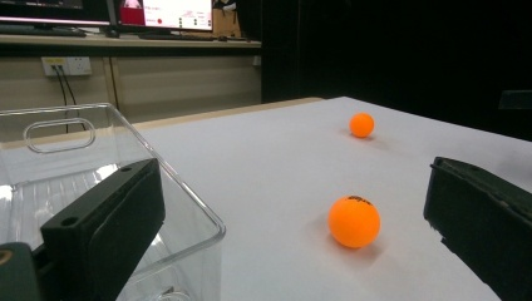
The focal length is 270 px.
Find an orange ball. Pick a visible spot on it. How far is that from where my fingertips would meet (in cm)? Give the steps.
Where the fingertips would meet: pixel (289, 168), depth ≈ 11.4 cm
Orange ball: pixel (353, 213), depth ≈ 20.4 cm
Forward = object depth − fingertip depth = 20.4 − 11.4 = 9.0 cm
Right of the fingertips ≈ 5.6 cm
Down from the fingertips ≈ 4.0 cm
Straight-line distance = √(forward² + right² + down²) = √(9.0² + 5.6² + 4.0²) = 11.3 cm
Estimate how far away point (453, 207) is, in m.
0.076
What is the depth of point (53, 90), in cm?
121.7
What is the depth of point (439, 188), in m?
0.080
